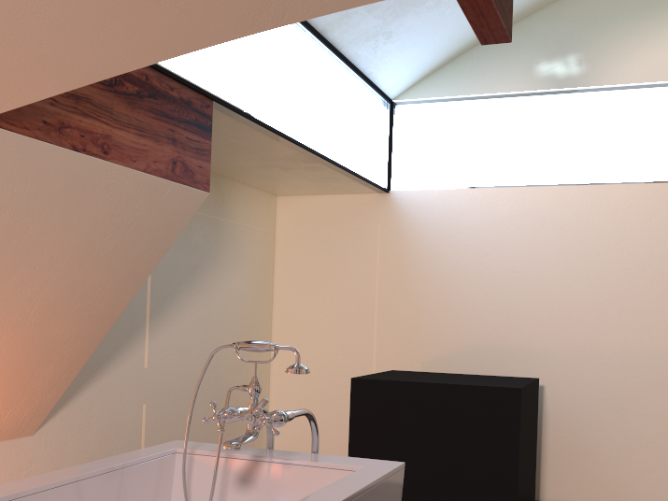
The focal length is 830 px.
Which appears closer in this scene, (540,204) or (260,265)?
(540,204)

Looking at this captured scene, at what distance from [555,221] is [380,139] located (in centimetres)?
123

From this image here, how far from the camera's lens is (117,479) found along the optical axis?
2.29 metres

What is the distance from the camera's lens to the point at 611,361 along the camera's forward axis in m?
4.93

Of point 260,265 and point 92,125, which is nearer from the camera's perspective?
point 92,125

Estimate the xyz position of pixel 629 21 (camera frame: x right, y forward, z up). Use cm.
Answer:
(176, 514, 136)

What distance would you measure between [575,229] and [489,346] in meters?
0.88

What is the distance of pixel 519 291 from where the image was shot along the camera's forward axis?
16.9ft

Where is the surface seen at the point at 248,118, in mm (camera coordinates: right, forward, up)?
(-362, 3510, 552)

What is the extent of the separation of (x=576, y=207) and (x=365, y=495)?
3387 mm

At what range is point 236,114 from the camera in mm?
3450

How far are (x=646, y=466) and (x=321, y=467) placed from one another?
309 centimetres

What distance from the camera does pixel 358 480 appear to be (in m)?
2.19

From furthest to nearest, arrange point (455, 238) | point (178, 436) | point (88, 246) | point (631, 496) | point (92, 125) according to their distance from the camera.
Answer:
point (455, 238), point (631, 496), point (178, 436), point (88, 246), point (92, 125)

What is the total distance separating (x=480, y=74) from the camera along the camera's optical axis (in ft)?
17.7

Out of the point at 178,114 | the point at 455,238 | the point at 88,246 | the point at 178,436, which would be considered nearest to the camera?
the point at 88,246

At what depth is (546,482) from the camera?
5.01 metres

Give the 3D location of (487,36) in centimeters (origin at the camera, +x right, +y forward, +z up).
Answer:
(51, 285, 71)

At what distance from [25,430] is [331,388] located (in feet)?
8.33

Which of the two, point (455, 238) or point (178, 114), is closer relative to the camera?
point (178, 114)

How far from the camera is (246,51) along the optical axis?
3611 mm

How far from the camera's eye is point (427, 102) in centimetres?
551

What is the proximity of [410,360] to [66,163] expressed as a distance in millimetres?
3330
